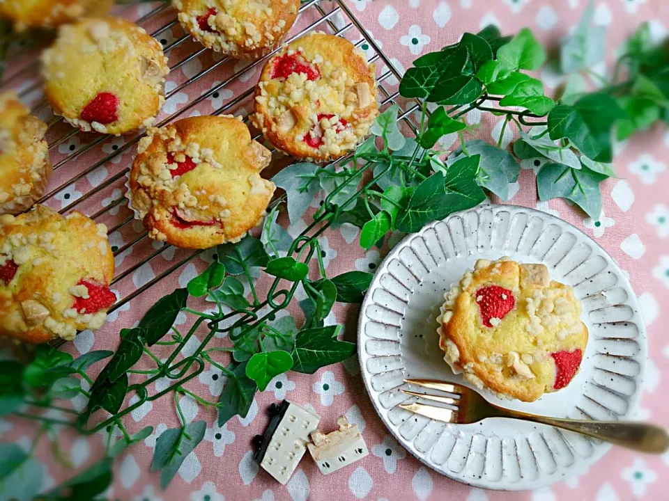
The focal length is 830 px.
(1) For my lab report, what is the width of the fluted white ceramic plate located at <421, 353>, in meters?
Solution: 0.156 m.
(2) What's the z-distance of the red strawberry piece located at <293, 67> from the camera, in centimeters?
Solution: 44.7 cm.
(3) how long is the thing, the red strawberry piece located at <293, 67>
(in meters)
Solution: 0.025 m.
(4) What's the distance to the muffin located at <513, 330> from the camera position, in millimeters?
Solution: 422 mm.
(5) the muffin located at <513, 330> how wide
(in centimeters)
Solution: 7.6 cm.
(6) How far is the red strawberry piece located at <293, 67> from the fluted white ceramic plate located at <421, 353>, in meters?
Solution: 0.171 m.
